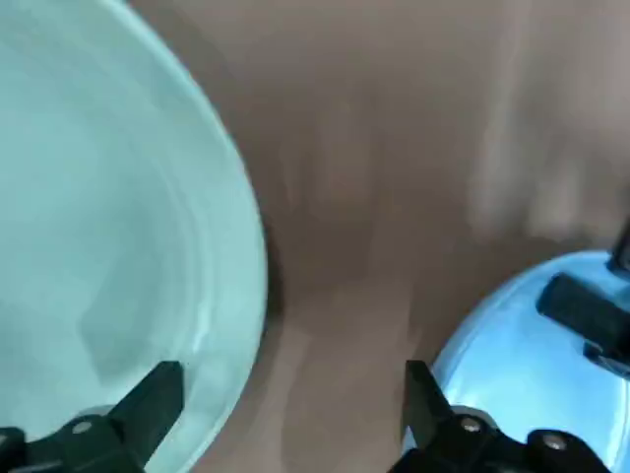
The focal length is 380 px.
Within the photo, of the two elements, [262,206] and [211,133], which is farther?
[262,206]

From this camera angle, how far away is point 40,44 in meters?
0.115

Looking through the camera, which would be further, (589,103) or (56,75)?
(589,103)

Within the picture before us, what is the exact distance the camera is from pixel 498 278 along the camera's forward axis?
19.5 cm

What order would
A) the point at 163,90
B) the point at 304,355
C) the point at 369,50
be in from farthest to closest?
the point at 304,355
the point at 369,50
the point at 163,90

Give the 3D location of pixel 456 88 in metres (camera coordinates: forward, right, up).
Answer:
(0.166, 0.061, 0.067)

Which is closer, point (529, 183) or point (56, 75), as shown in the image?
point (56, 75)

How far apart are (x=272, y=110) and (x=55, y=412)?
0.461ft

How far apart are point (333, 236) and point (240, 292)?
0.153 feet

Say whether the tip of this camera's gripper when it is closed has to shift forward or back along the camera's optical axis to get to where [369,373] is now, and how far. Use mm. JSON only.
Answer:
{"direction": "forward", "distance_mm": 29}

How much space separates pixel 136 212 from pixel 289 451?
130 millimetres

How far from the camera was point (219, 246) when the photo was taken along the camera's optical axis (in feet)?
0.456

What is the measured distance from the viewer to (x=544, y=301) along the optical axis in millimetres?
182

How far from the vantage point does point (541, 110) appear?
0.593ft

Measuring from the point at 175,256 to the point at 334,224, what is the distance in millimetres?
65

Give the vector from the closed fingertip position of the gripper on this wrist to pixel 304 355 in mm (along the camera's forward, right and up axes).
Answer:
(16, 3, 0)

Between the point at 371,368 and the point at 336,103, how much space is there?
122 millimetres

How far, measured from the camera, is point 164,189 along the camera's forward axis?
0.446 feet

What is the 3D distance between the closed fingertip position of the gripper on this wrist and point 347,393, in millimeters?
43

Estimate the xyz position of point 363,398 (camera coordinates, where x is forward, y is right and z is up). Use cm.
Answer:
(18.7, 2.3, -7.7)

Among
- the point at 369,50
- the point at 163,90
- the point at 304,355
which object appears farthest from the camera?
the point at 304,355

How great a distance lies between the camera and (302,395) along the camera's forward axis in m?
0.177

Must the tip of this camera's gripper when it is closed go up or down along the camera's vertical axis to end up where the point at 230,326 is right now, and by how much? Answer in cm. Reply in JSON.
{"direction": "up", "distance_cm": 1.9}

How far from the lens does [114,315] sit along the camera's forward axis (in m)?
0.143

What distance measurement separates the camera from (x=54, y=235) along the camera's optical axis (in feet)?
0.432

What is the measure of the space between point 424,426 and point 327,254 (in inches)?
3.04

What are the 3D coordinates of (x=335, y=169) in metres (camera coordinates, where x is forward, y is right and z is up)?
(0.158, 0.008, 0.030)
